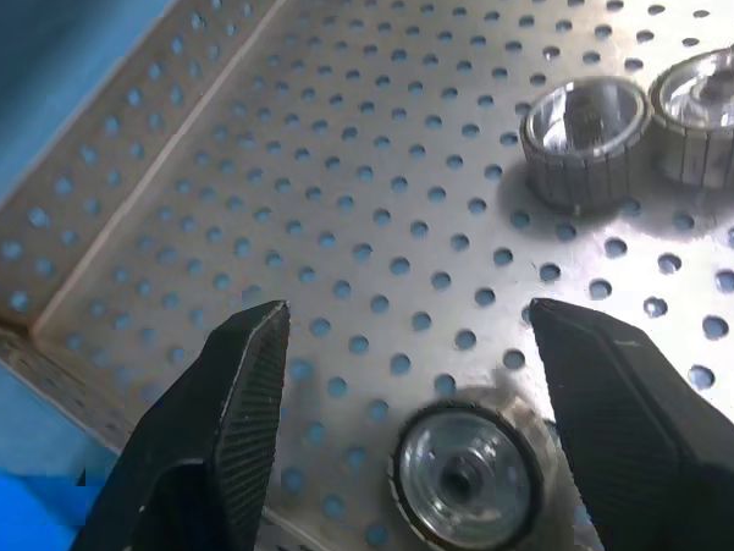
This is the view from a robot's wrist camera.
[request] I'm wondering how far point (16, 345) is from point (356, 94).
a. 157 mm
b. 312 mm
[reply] a
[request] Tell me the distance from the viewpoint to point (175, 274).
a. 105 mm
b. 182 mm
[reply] b
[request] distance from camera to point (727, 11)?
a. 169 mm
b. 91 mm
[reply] a
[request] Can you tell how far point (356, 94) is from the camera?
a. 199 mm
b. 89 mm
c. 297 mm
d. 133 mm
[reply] a
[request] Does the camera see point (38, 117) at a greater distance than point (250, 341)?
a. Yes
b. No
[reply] a
